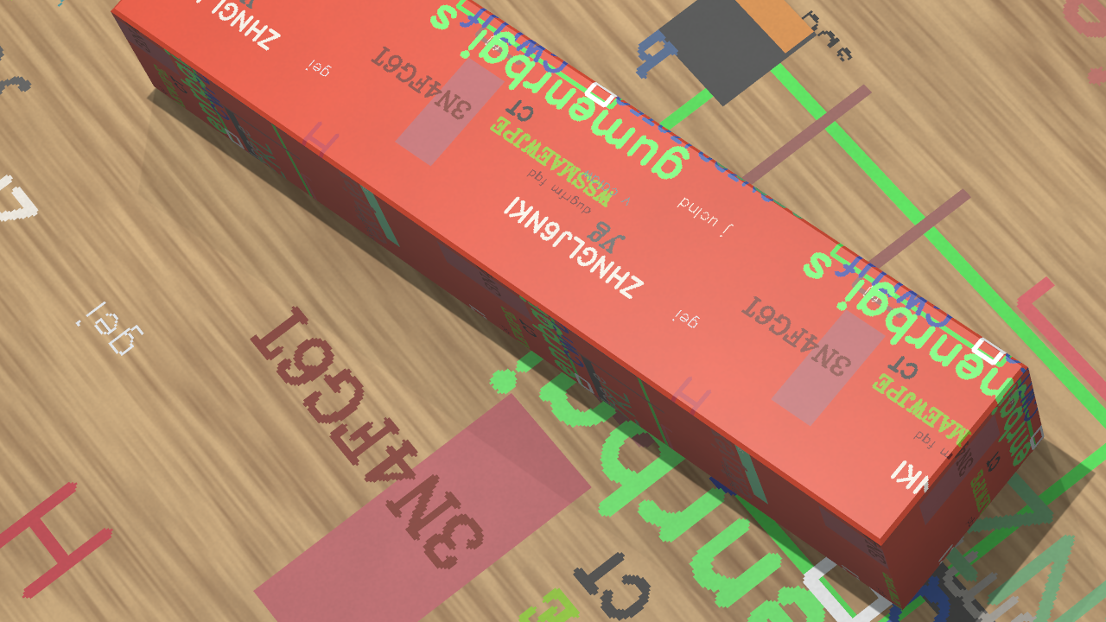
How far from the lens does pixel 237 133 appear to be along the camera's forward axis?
2.965 ft

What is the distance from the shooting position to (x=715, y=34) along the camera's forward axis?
0.903 m

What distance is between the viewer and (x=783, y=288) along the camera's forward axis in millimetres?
836

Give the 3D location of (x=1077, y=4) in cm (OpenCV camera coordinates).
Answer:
(10.7, -6.3, 88.9)

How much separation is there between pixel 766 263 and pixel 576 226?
0.039m

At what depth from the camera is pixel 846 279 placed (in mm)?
834

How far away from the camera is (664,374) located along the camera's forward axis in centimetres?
83.3

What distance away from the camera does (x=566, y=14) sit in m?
0.912

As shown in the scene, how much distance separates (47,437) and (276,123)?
0.268ft

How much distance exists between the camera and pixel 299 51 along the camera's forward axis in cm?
88.0

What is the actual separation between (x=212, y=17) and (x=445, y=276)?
0.072 meters

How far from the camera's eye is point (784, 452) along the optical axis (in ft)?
2.693

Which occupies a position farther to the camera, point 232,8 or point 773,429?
point 232,8

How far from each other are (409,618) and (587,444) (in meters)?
0.050

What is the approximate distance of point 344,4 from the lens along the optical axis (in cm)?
88.3

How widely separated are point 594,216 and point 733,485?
59 millimetres

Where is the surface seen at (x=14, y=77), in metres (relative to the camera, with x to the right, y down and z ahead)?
(-0.115, -0.050, 0.931)

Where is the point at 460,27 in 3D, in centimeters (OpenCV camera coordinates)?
(-1.9, -5.7, 87.5)

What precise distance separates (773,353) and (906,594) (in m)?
0.053
